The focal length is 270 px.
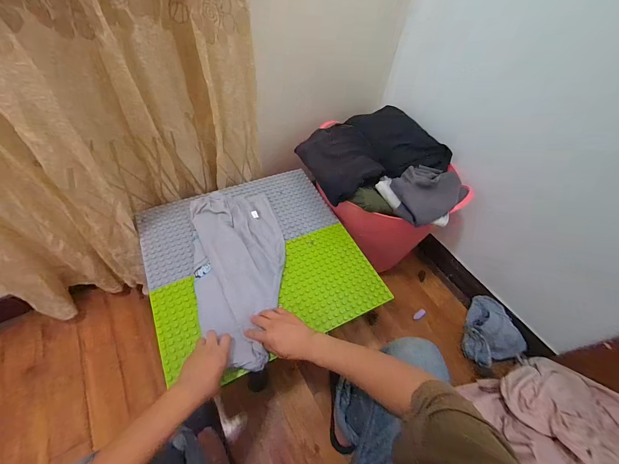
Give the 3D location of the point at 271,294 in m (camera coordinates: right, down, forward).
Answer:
(-0.084, 0.141, 0.608)

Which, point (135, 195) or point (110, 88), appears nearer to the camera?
point (110, 88)

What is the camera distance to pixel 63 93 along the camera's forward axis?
47.9 centimetres

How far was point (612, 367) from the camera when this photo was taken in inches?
28.45

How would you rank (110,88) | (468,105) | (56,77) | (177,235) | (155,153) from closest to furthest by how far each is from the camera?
(56,77), (110,88), (155,153), (177,235), (468,105)

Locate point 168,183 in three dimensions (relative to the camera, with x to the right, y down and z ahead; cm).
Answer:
(-36.4, -12.4, 70.8)

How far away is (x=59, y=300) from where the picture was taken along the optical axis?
2.511 ft

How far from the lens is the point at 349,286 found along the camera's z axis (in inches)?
25.84

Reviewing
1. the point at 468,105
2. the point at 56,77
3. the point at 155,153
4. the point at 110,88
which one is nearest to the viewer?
the point at 56,77

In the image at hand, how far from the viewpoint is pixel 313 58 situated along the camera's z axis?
1106mm

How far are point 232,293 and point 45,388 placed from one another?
2.042 ft

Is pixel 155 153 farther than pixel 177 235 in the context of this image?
No

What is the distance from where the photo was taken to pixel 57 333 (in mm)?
812

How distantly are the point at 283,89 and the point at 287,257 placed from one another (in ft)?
2.85

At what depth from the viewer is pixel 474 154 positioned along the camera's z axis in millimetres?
801

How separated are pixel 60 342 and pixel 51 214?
0.43 m

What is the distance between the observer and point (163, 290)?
2.010 ft

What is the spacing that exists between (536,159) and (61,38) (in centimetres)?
90.4

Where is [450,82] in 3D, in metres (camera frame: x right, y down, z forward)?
(0.423, -0.446, 0.817)

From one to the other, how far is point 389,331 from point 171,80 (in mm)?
907

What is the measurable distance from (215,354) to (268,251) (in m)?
0.27

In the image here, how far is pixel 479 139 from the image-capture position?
30.19 inches

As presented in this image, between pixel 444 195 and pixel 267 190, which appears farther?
pixel 267 190
